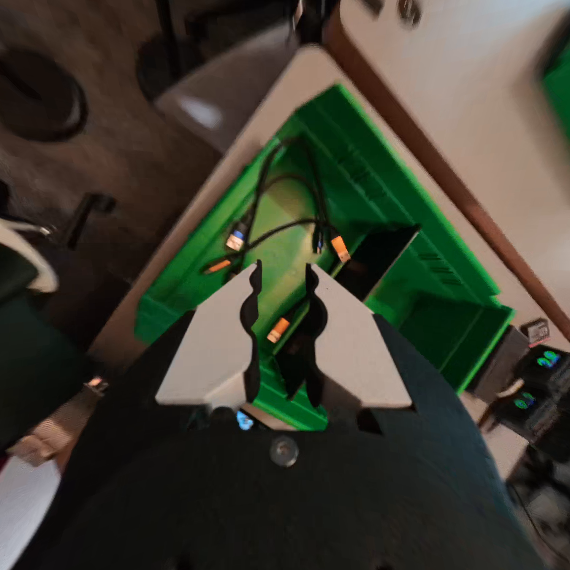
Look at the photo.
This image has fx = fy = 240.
the depth at the green bin at pixel (385, 172), in centimetres? Number only.

19.6

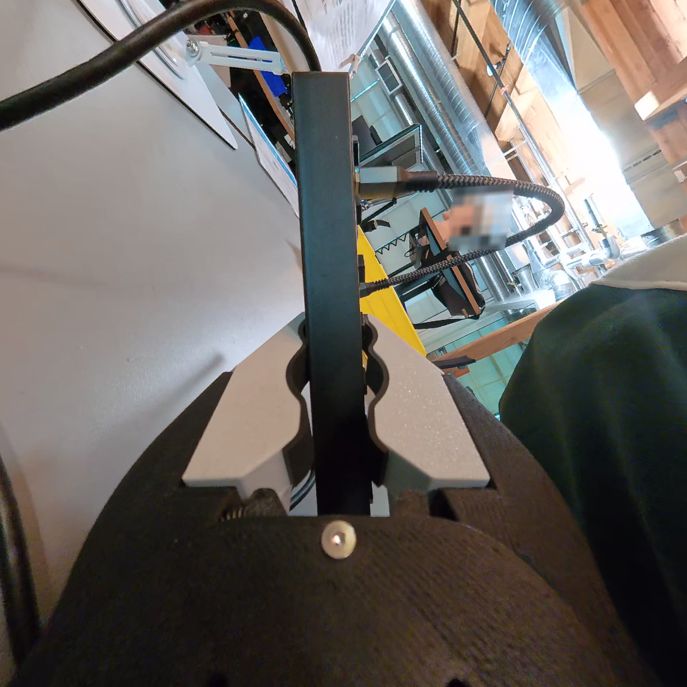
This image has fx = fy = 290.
the depth at the dark-clothed person at pixel (594, 446), in centimetres? Number only.

18.1

